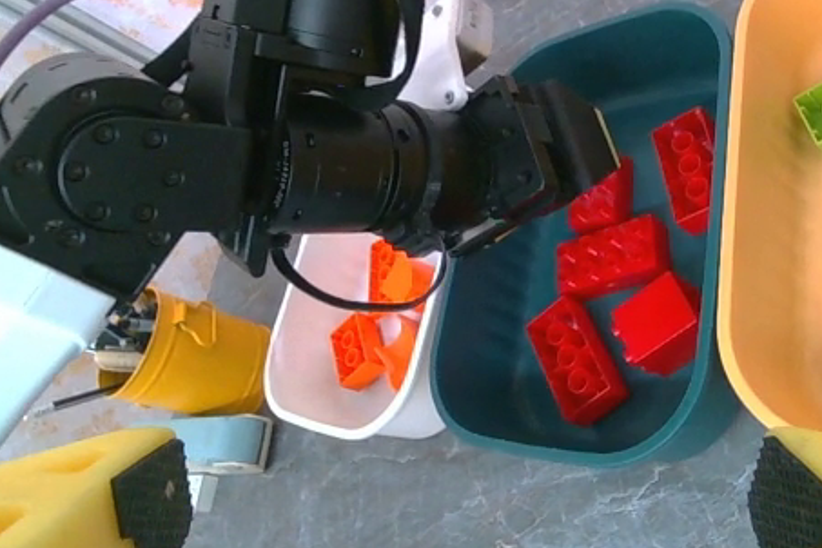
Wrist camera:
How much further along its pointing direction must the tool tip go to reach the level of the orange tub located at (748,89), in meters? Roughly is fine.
Something like 0.25 meters.

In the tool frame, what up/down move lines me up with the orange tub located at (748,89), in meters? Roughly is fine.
Shift 0.03 meters down.

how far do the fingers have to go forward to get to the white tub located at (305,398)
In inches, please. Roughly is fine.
That'd be 12 inches.

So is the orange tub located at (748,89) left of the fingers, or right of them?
My answer: right.

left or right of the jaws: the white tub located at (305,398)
My answer: left.

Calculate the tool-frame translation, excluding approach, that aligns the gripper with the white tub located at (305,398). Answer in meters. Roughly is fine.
It's 0.11 meters left and 0.27 meters down.

